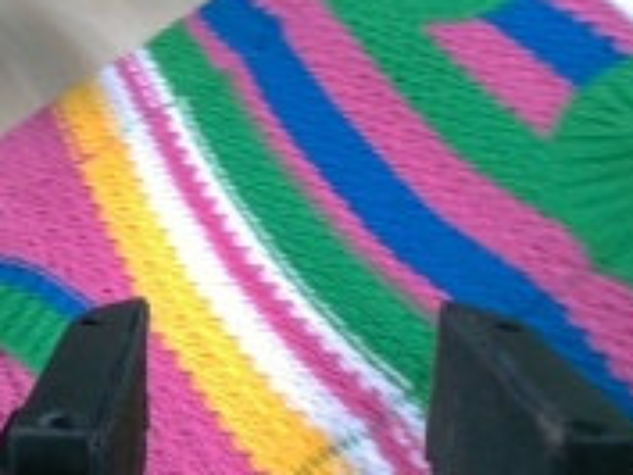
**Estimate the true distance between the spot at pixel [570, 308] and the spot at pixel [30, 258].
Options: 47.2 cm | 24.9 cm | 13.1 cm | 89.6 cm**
13.1 cm

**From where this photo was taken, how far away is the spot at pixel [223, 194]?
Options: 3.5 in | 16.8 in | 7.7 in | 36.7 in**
7.7 in

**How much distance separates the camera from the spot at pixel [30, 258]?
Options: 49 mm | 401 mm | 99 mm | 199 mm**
199 mm

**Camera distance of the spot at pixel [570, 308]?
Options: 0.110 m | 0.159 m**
0.159 m

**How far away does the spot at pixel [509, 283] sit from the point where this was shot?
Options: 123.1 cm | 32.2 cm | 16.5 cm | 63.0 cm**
16.5 cm

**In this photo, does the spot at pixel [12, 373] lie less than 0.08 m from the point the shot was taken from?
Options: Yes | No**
No

